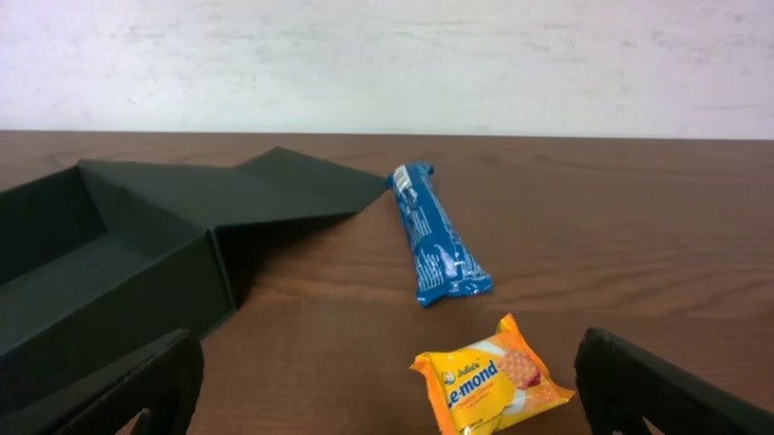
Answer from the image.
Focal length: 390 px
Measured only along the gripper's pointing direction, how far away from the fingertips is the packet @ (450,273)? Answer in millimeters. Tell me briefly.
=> Around 183 mm forward.
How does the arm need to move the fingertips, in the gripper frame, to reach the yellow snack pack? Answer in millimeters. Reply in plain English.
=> Looks like 64 mm to the right, 117 mm down and 97 mm forward.
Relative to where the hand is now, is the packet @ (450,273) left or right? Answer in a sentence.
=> For the packet @ (450,273), it's right.
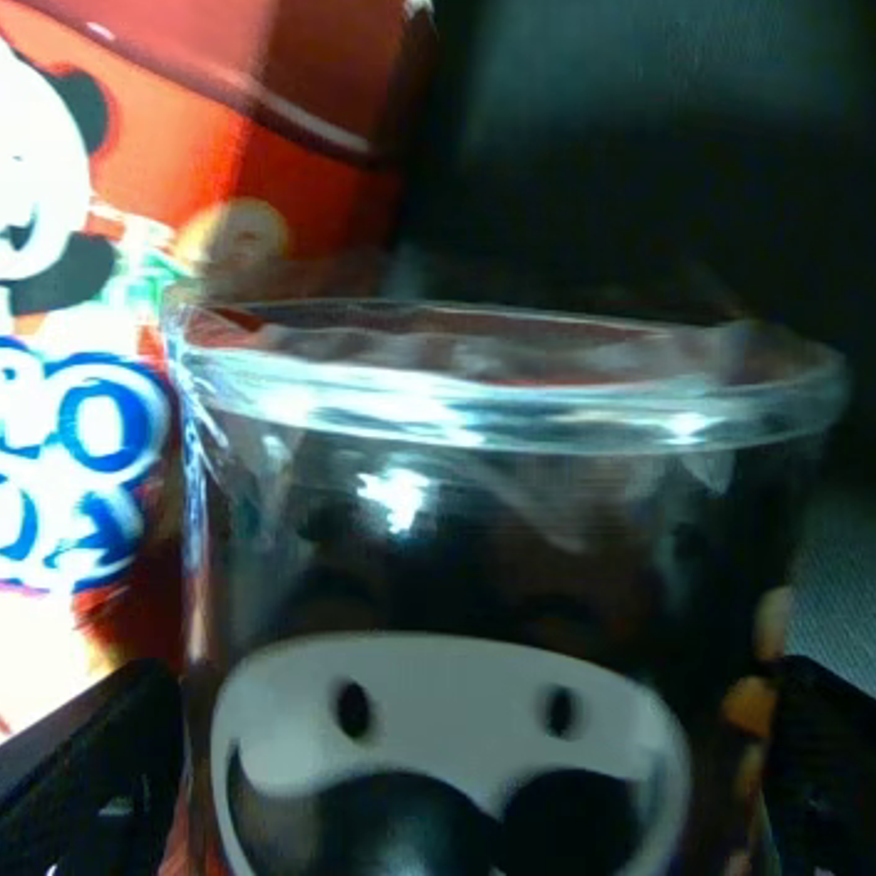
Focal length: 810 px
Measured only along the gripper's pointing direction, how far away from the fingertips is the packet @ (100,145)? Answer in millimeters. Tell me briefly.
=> Around 26 mm forward.
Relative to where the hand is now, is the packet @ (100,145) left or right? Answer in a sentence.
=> For the packet @ (100,145), it's left.
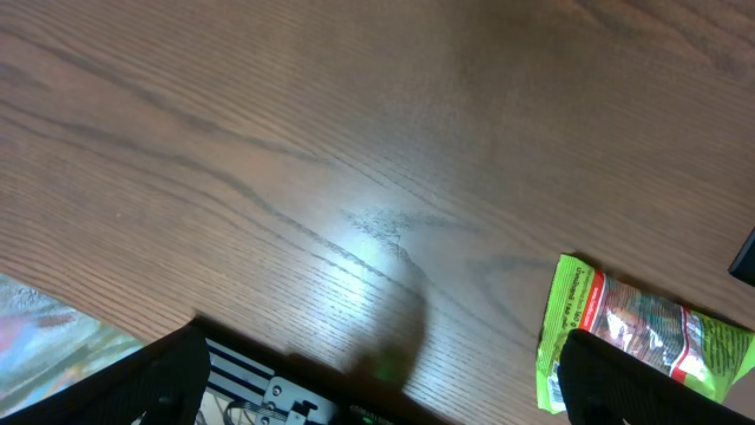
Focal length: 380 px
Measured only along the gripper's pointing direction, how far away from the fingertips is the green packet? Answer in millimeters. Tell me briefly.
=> Around 145 mm forward.
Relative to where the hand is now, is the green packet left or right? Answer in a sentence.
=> For the green packet, it's right.
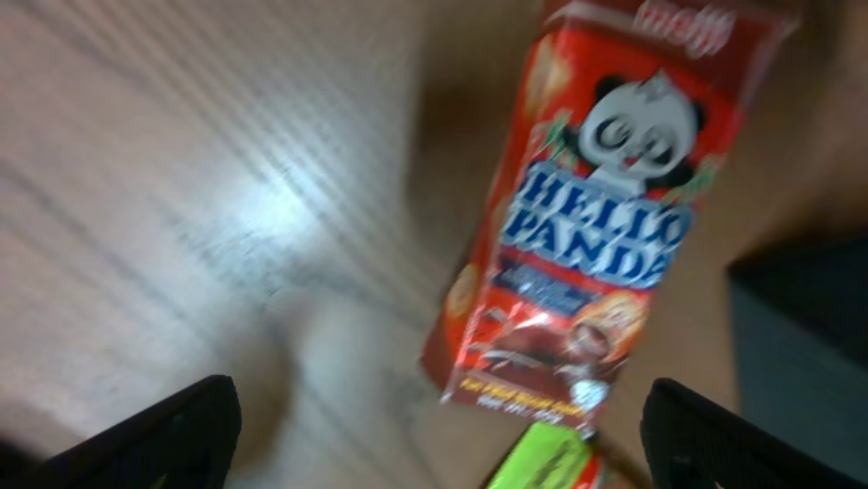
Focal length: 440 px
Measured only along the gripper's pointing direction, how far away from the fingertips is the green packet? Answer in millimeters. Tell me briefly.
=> Around 70 mm forward.
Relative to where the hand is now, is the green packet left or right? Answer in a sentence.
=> For the green packet, it's right.
